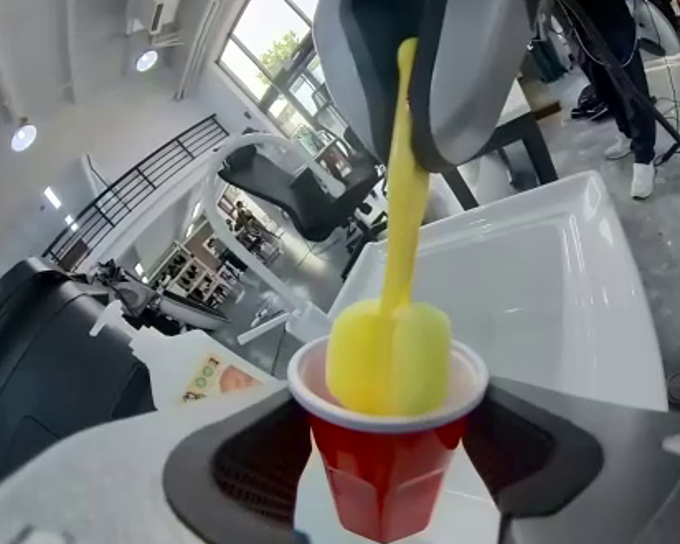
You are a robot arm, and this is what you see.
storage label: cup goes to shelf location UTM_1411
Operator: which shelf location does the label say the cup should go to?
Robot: the cup should go to shelf location UTM_1411.
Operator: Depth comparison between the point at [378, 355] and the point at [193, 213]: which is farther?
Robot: The point at [193, 213].
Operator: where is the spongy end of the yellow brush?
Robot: it's in the red cup.
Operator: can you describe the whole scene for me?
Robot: a gripper holds a red cup while another gripper holds a yellow sponge brush in it. there's a white tray and a white spray bottle nearby. behind them is a bright room with big windows, a black railing and someone standing at the upper right.
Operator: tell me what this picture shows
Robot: two robot-style grippers are holding a red cup and a yellow sponge brush over a white tray area in a bright, open workspace.
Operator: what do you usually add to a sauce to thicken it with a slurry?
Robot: cornstarch mixed with cold water
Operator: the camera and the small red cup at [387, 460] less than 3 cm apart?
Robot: No.
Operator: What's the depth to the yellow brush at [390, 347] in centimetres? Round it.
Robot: Approx. 6 cm.
